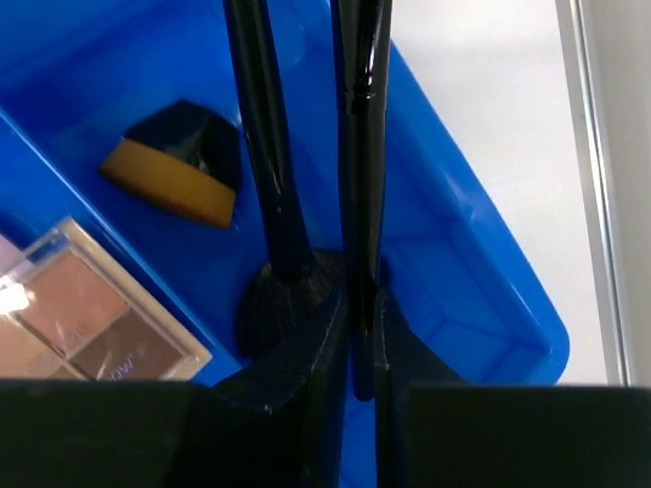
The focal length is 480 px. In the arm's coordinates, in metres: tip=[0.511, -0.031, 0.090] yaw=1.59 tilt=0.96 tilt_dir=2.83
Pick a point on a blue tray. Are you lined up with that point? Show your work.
Blue tray: pixel (101, 35)
Where the gripper would land if lowered straight down: (306, 283)
Offset right in the picture ≈ -0.078 m
Offset up in the picture ≈ 0.093 m
Picture right, in the arm's axes = (cos(yaw), sin(yaw)) = (cos(1.59), sin(1.59)) = (-0.019, 1.000)
Picture up, in the arm's axes = (-sin(yaw), cos(yaw)) = (-1.000, -0.019)
Move = offset right · picture right + offset up · picture up = -0.078 · (-0.019, 1.000) + 0.093 · (-1.000, -0.019) = (-0.092, -0.080) m
New position = tip + move = (0.511, -0.031) + (-0.092, -0.080) = (0.419, -0.111) m
Distance to move = √((-0.092)² + (-0.080)²) = 0.122 m
Lined up (within 0.02 m)? 0.122 ≥ 0.02, so no
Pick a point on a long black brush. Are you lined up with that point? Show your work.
Long black brush: pixel (290, 287)
Where the gripper would land if lowered straight down: (306, 283)
Offset right in the picture ≈ -0.010 m
Offset up in the picture ≈ 0.000 m
Picture right, in the arm's axes = (cos(yaw), sin(yaw)) = (cos(1.59), sin(1.59)) = (-0.019, 1.000)
Picture up, in the arm's axes = (-sin(yaw), cos(yaw)) = (-1.000, -0.019)
Move = offset right · picture right + offset up · picture up = -0.010 · (-0.019, 1.000) + 0.000 · (-1.000, -0.019) = (0.000, -0.010) m
New position = tip + move = (0.511, -0.031) + (0.000, -0.010) = (0.511, -0.041) m
Distance to move = √(0.000² + (-0.010)²) = 0.010 m
Lined up (within 0.02 m)? 0.010 < 0.02, so yes
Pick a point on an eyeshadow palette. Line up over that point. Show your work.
Eyeshadow palette: pixel (63, 317)
Where the gripper would land if lowered straight down: (306, 283)
Offset right in the picture ≈ -0.086 m
Offset up in the picture ≈ -0.006 m
Picture right, in the arm's axes = (cos(yaw), sin(yaw)) = (cos(1.59), sin(1.59)) = (-0.019, 1.000)
Picture up, in the arm's axes = (-sin(yaw), cos(yaw)) = (-1.000, -0.019)
Move = offset right · picture right + offset up · picture up = -0.086 · (-0.019, 1.000) + (-0.006) · (-1.000, -0.019) = (0.008, -0.086) m
New position = tip + move = (0.511, -0.031) + (0.008, -0.086) = (0.519, -0.117) m
Distance to move = √(0.008² + (-0.086)²) = 0.086 m
Lined up to begin with (within 0.02 m)? 0.086 ≥ 0.02, so no
